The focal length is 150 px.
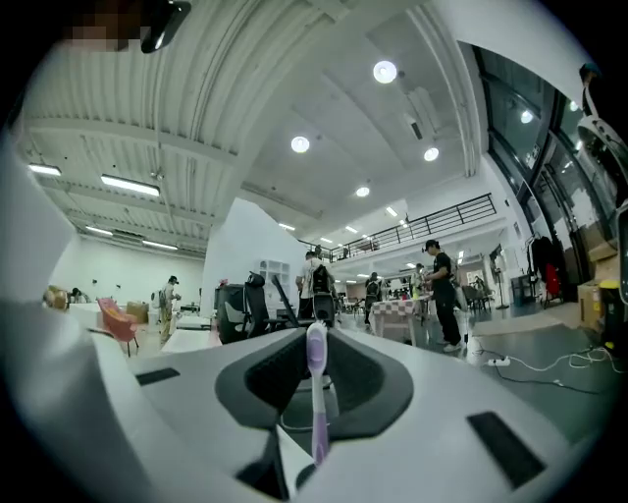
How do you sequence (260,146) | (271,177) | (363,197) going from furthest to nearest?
(363,197), (271,177), (260,146)

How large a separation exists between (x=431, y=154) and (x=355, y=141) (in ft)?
8.883

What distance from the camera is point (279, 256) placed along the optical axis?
432.7 cm

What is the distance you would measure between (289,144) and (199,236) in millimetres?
4239

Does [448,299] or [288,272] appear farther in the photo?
[288,272]

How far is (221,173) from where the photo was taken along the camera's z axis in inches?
73.14

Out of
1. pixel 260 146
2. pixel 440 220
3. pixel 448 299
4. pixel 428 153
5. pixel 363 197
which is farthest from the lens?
pixel 363 197

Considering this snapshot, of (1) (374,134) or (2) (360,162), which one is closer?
(1) (374,134)

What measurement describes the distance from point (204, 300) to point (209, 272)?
1.721ft

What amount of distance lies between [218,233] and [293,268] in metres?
2.447

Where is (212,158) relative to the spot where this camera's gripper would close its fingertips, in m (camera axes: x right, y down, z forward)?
(-1.292, -1.264, 1.301)

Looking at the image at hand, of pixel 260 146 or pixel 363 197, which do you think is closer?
pixel 260 146

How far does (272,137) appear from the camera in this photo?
4.064m

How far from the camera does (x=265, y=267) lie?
390.2 cm

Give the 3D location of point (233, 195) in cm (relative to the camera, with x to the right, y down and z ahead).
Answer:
(-132.8, -96.8, 204.7)

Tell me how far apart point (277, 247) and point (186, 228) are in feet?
8.691

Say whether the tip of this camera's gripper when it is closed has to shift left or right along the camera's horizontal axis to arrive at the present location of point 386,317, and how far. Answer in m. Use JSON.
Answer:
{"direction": "right", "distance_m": 0.916}

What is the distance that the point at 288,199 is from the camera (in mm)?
7366

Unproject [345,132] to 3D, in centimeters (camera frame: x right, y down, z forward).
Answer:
(94.4, -416.5, 406.1)

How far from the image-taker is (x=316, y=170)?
5.637 m

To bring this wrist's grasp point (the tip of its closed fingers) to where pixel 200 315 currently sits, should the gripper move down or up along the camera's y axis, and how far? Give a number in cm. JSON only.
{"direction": "down", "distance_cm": 100.9}

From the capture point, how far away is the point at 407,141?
412.4cm

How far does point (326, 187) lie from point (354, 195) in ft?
5.455

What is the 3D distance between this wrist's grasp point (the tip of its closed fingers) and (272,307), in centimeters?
408.4

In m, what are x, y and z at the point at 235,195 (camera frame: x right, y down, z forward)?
(-1.299, -0.970, 2.059)

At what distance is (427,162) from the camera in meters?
4.793

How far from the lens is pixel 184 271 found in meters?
3.797
